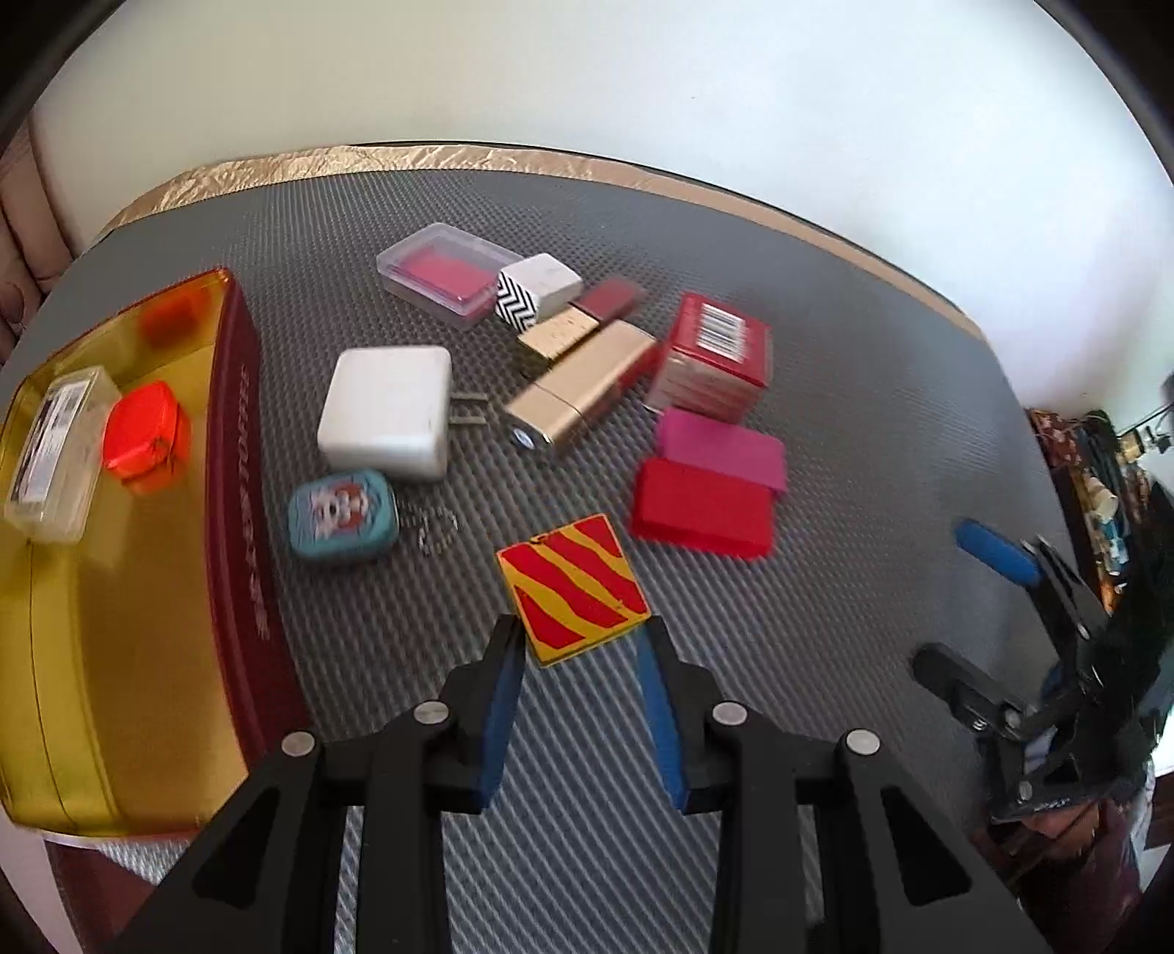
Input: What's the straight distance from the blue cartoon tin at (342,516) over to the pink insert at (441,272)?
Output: 143 mm
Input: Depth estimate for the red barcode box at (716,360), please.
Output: 177 mm
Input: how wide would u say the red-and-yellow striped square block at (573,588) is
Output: 32 mm
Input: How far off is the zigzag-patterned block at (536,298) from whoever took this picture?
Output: 197 mm
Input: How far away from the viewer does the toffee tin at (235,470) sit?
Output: 132 mm
